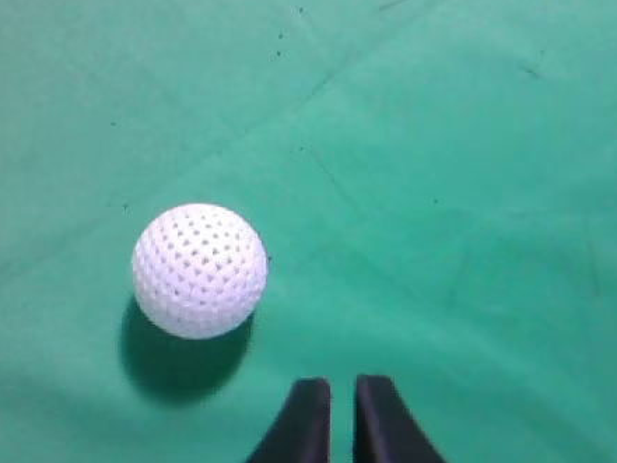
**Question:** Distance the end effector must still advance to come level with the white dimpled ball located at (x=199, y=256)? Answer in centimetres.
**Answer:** 7.7 cm.

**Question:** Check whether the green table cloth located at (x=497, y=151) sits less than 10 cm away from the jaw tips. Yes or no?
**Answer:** No.

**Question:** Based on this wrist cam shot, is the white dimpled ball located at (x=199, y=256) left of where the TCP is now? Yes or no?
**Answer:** Yes.

